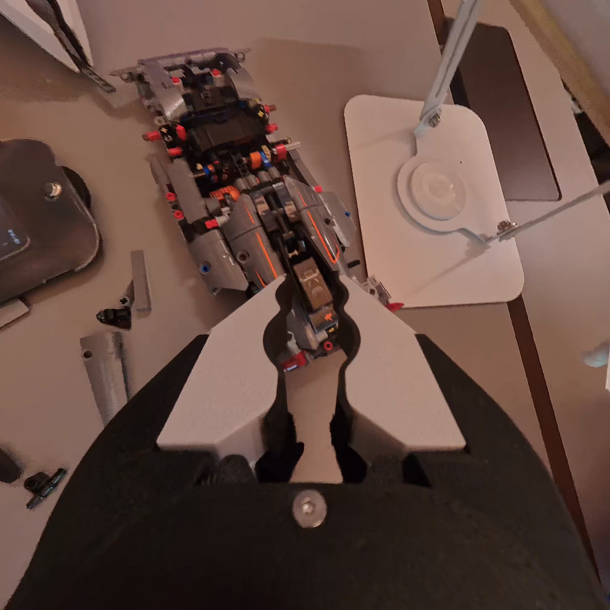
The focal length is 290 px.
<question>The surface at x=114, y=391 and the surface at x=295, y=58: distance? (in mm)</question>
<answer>Estimated: 349 mm.</answer>
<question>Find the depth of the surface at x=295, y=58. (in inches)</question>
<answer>That's 12.0 in.</answer>
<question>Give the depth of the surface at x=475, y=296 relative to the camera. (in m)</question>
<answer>It's roughly 0.275 m from the lens.</answer>
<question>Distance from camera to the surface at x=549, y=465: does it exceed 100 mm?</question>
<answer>yes</answer>
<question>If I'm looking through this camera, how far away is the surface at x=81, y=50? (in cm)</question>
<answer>Estimated at 23.3 cm.</answer>
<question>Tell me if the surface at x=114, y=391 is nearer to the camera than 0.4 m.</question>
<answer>yes</answer>
